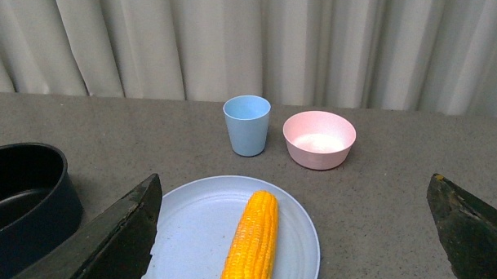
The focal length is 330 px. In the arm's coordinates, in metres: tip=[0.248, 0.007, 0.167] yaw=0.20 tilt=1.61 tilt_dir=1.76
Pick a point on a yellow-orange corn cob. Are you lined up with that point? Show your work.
Yellow-orange corn cob: pixel (247, 272)
Going straight down, the gripper lands: below the picture
Error right in the picture ≈ -0.028 m
Error up in the picture ≈ 0.126 m
Picture right, in the arm's axes = (cos(yaw), sin(yaw)) = (cos(0.20), sin(0.20)) = (0.980, 0.199)
Picture up, in the arm's axes = (-sin(yaw), cos(yaw)) = (-0.199, 0.980)
Move = error right × picture right + error up × picture up = -0.028 × (0.980, 0.199) + 0.126 × (-0.199, 0.980) = (-0.053, 0.118) m
Target = tip + move = (0.248, 0.007) + (-0.053, 0.118) = (0.195, 0.125) m
Distance to move = √((-0.053)² + 0.118²) = 0.129 m
Lined up (within 0.02 m)? 0.129 ≥ 0.02, so no
